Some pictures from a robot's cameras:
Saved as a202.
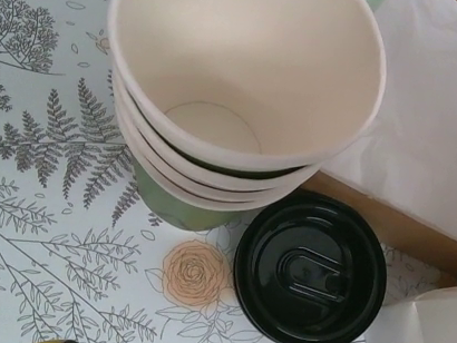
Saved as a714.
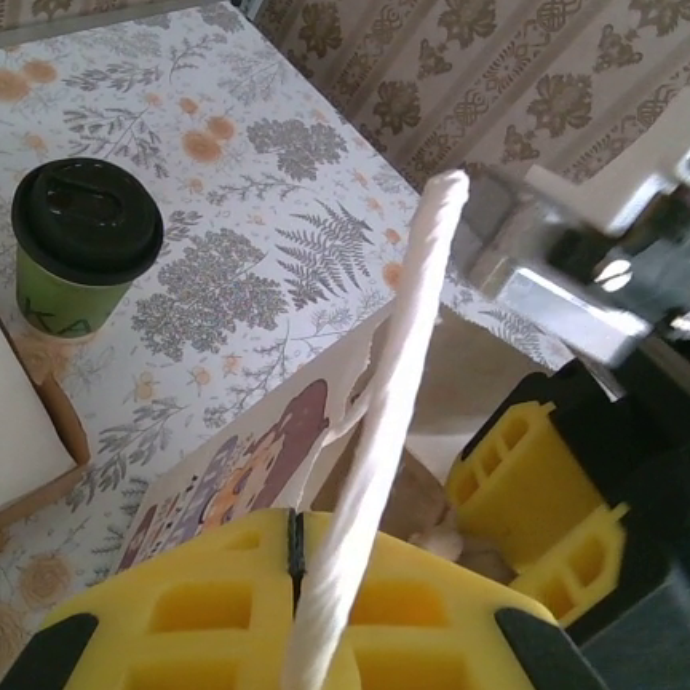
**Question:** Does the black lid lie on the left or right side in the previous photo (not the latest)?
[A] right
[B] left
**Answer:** [A] right

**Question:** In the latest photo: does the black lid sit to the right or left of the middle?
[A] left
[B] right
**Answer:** [A] left

